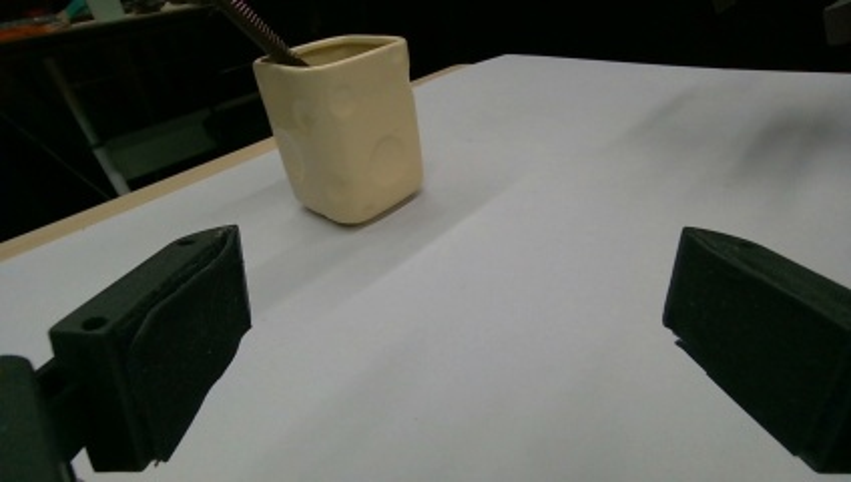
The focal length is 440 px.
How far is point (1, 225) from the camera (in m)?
1.285
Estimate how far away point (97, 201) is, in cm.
157.7
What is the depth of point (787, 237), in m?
0.251
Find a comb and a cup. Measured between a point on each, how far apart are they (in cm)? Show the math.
Comb: at (263, 37), depth ≈ 25.3 cm
Cup: at (338, 103), depth ≈ 25.6 cm
Offset across the image ≈ 5.8 cm
Depth offset = 25.6 − 25.3 = 0.3 cm
Distance = √(offset across the image² + depth offset²) = √(5.8² + 0.3²) = 5.8 cm
